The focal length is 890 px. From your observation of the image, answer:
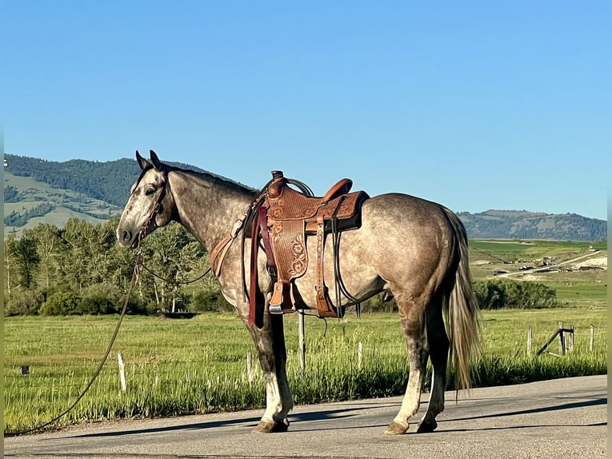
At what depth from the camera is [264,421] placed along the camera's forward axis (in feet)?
32.2

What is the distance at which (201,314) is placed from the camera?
74.2 meters

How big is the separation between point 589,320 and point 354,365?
48.6 meters

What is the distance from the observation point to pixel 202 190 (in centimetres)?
1073

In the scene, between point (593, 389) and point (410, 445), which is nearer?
point (410, 445)

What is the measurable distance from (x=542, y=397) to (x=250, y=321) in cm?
634

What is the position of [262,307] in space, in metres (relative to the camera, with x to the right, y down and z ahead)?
(-0.49, 0.87, 9.90)

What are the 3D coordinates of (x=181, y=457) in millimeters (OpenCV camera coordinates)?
(-1125, 2058, 7980)

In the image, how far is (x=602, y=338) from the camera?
36.5m

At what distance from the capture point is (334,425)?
10.8 metres

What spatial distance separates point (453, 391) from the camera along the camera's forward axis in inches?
650

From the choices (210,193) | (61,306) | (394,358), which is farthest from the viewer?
(61,306)

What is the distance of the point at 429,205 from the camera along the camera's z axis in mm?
9493

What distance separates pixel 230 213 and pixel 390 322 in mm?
50799

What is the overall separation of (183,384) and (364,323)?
41928 millimetres

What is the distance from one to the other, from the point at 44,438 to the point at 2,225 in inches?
212

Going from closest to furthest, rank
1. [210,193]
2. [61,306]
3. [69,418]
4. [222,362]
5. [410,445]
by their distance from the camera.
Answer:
[410,445] → [210,193] → [69,418] → [222,362] → [61,306]

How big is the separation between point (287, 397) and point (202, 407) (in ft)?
15.1

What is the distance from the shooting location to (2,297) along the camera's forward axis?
6.32 meters

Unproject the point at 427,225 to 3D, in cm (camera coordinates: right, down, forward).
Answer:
(127, -4, 928)

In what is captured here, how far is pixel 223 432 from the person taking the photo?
408 inches

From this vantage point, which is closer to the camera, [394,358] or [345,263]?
[345,263]

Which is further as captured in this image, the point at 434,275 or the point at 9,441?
the point at 9,441
